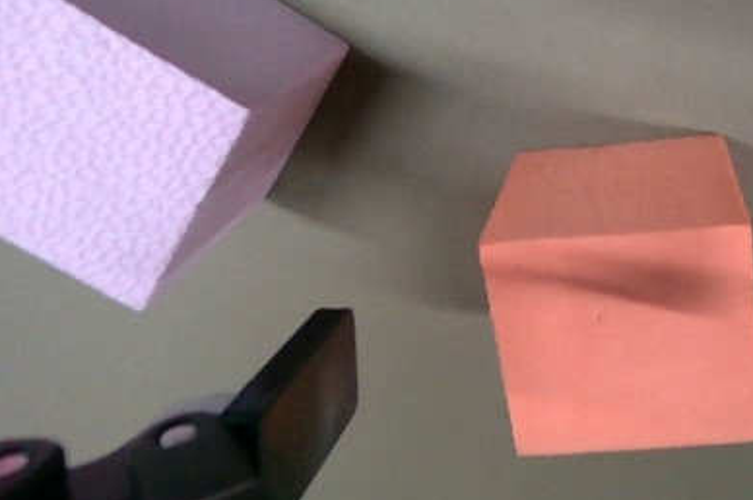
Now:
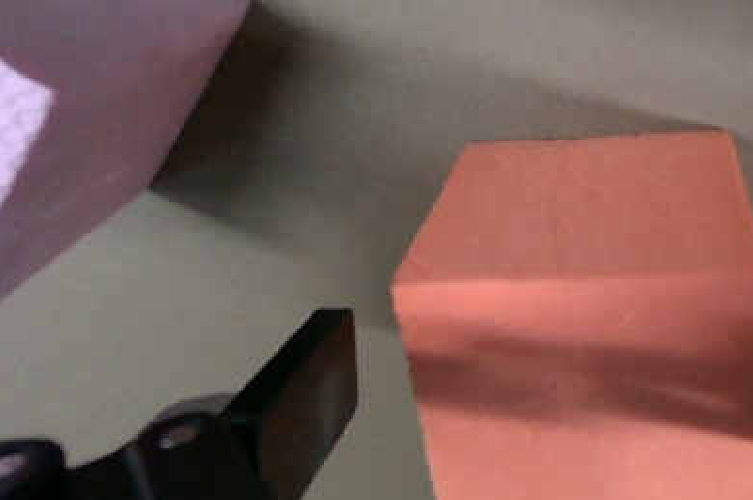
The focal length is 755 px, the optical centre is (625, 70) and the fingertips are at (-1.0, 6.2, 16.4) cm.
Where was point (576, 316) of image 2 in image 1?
[613, 263]
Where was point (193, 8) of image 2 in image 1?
[314, 52]
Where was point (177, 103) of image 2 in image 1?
[298, 126]
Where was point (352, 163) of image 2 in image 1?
[426, 172]
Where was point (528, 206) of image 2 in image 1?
[571, 192]
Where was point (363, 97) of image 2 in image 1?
[436, 119]
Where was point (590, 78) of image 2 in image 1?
[613, 97]
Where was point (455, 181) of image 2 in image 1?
[512, 178]
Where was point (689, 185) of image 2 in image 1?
[692, 172]
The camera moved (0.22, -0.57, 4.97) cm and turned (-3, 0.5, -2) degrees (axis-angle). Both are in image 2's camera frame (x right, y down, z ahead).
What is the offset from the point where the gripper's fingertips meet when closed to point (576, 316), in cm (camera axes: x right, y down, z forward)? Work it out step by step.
Match in image 1: (613, 263)
Lens distortion: small
Without the rotation = (613, 263) rotated by (3, -0.5, 2) degrees = (601, 221)
Parallax in y = 221 − 316 = -95 px
Pixels from centre = 221 − 70 = 151 px
Depth = (focal length × move down − pixels from centre × move ahead) / parallax = (755 × (-0.57) − 151 × 4.97) / (-95) = (-430.35 − 750.47) / (-95) = -1180.82 / (-95) = 12.4 cm
Right of the camera = (x − centre x) × depth / focal length = (576 − 625) × 12.4 / 755 = -0.8 cm
Down from the camera = (y − centre y) × depth / focal length = (316 − 70) × 12.4 / 755 = 4.0 cm
Offset = (right, down, depth) − fingertips = (-0.8, 4.0, 12.4) − (-1.0, 6.2, 16.4) = (0.2, -2.2, -4.0) cm
Is that point where the fingertips would close? no
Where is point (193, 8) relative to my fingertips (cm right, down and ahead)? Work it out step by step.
Match in image 1: (314, 52)
Lens distortion: small
Without the rotation = (314, 52) rotated by (3, -0.5, 2) degrees = (307, 1)
Parallax in x = 307 − 193 = 114 px
Pixels from centre = 307 − 625 = -318 px
Depth = (focal length × move right − pixels from centre × move ahead) / parallax = (755 × 0.22 − (-318) × 4.97) / 114 = (166.1 − (-1580.46)) / 114 = 1746.56 / 114 = 15.3 cm
Right of the camera = (x − centre x) × depth / focal length = (193 − 625) × 15.3 / 755 = -8.8 cm
Down from the camera = (y − centre y) × depth / focal length = (8 − 70) × 15.3 / 755 = -1.3 cm
Offset = (right, down, depth) − fingertips = (-8.8, -1.3, 15.3) − (-1.0, 6.2, 16.4) = (-7.8, -7.5, -1.1) cm
Is that point where the fingertips would close? no
